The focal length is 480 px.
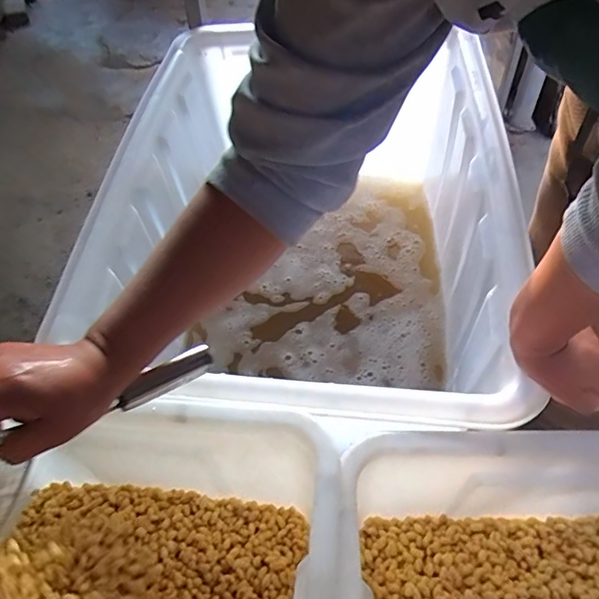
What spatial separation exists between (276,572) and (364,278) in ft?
2.092

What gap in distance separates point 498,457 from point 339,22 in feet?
1.353

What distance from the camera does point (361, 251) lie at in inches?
43.40

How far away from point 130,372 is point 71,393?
0.048m

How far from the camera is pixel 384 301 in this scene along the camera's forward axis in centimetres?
100.9

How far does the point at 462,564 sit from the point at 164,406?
37.5 centimetres

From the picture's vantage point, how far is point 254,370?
36.73 inches

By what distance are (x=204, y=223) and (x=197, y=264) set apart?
0.035 meters

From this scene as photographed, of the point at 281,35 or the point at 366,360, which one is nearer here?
the point at 281,35

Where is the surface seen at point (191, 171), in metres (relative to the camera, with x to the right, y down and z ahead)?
(-0.245, -0.290, 1.070)

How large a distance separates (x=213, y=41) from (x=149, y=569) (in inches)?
38.06

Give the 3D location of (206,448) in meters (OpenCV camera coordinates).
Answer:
(-0.103, 0.165, 0.534)

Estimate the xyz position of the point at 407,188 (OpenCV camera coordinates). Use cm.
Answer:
(27.4, -28.2, 120.5)

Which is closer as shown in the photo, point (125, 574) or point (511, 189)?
point (125, 574)

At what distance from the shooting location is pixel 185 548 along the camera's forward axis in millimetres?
555

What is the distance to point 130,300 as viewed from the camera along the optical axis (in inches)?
15.14

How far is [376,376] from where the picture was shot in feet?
2.965

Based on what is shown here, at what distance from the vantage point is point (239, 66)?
1.051 m

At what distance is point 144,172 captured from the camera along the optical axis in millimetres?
825

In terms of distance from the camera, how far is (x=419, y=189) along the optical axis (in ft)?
3.942

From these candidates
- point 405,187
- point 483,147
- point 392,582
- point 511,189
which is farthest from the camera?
point 405,187

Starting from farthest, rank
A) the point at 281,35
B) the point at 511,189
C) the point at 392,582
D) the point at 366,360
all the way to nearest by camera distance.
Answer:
the point at 366,360
the point at 511,189
the point at 392,582
the point at 281,35

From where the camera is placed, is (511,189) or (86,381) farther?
(511,189)
